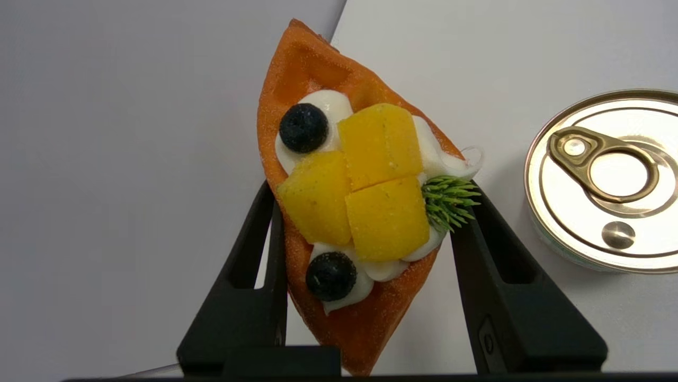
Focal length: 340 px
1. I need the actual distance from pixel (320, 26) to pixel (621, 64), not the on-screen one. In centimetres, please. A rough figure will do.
The distance separating pixel (320, 26) and pixel (621, 64) is roughly 17 centimetres.
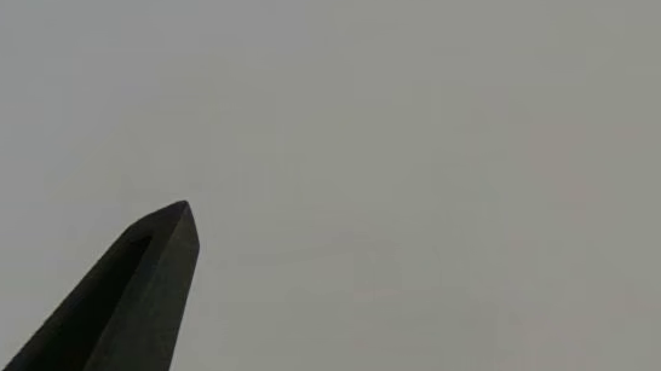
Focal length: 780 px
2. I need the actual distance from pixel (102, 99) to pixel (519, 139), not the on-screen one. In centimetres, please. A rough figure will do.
The distance separating pixel (102, 99) and pixel (519, 139) is roughly 18 centimetres.
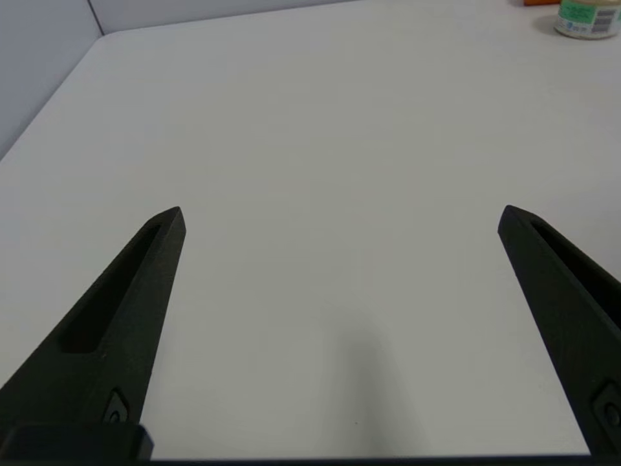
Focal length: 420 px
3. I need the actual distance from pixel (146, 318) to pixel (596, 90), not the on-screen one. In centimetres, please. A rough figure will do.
The distance separating pixel (146, 318) and pixel (596, 90) is roughly 40 centimetres.
